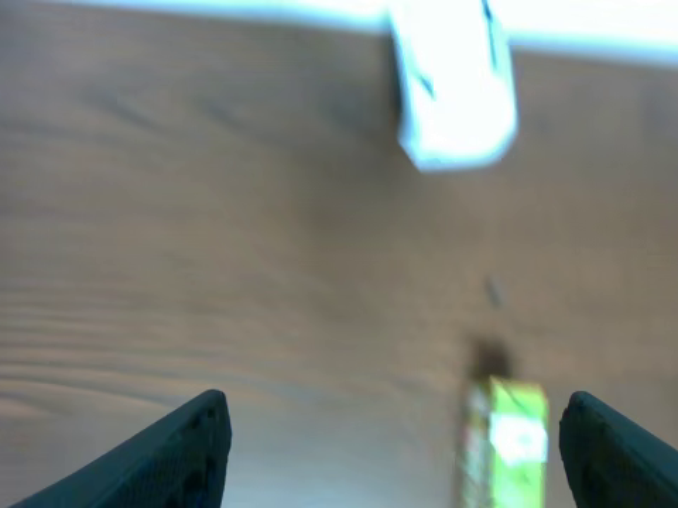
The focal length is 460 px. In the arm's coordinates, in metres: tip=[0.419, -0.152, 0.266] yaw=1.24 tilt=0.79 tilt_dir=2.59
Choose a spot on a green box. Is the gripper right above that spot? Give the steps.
Green box: pixel (506, 425)
Where the gripper would land: (312, 403)
Gap right in the image ≈ 0.129 m
Gap up in the image ≈ -0.014 m
Image right, in the arm's axes = (cos(yaw), sin(yaw)) = (cos(1.24), sin(1.24)) = (0.325, 0.946)
Image up, in the arm's axes = (-sin(yaw), cos(yaw)) = (-0.946, 0.325)
Move = gap right * image right + gap up * image up = 0.129 * (0.325, 0.946) + (-0.014) * (-0.946, 0.325) = (0.055, 0.117) m
Target = tip + move = (0.419, -0.152) + (0.055, 0.117) = (0.474, -0.035) m
Length of the move = sqrt(0.055^2 + 0.117^2) = 0.129 m
Lined up (within 0.02 m)? 0.129 >= 0.02, so no
